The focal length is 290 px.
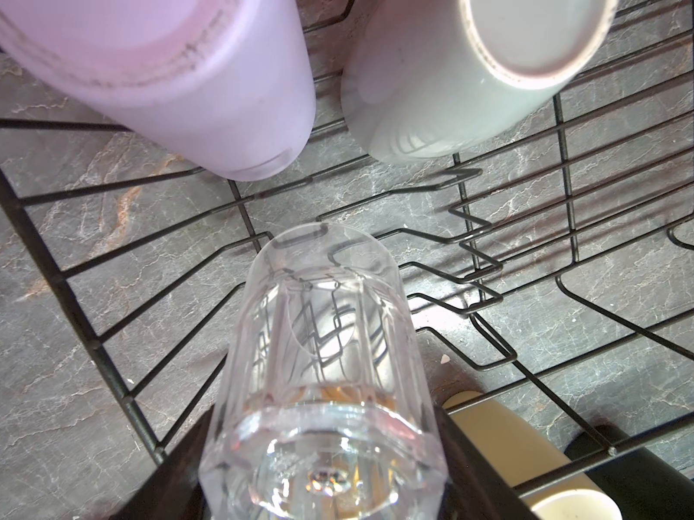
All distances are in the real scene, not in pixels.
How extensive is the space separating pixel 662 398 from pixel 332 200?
39.9cm

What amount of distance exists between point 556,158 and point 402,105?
189mm

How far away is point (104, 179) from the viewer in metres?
0.185

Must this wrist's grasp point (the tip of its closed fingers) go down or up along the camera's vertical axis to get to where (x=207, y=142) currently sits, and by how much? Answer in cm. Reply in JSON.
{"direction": "up", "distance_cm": 8.3}

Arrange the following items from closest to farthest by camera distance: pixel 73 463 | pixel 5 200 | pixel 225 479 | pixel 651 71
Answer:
pixel 225 479, pixel 5 200, pixel 73 463, pixel 651 71

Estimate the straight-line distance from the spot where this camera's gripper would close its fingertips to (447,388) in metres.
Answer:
0.218

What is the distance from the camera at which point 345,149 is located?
0.696ft

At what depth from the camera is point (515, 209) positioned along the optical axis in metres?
0.252

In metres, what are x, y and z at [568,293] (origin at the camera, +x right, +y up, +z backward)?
(0.194, -0.028, -0.277)

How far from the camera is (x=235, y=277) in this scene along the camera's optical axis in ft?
0.711

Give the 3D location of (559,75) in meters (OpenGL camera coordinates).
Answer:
(0.065, 0.054, -0.096)

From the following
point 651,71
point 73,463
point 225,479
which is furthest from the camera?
point 651,71

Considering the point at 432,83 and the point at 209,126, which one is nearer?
the point at 209,126

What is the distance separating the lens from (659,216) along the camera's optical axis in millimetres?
282

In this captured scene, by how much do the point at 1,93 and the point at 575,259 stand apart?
1.445 ft

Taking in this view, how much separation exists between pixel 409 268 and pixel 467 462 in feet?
0.578

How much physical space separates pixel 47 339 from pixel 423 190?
0.302m

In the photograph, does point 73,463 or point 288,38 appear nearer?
point 288,38

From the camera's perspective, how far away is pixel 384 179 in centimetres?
22.3

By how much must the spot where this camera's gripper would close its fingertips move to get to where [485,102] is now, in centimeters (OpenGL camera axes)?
(5.4, 9.9, -0.7)

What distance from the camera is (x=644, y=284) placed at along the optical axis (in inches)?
11.67

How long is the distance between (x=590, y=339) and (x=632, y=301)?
49mm

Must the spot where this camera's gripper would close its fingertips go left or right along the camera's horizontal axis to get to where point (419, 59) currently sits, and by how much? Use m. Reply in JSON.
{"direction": "right", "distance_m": 0.033}

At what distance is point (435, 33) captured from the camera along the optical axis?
93 millimetres

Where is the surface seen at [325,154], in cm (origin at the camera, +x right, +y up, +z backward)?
(-1.6, 7.1, -21.0)

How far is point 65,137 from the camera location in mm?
175

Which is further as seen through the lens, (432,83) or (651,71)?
(651,71)
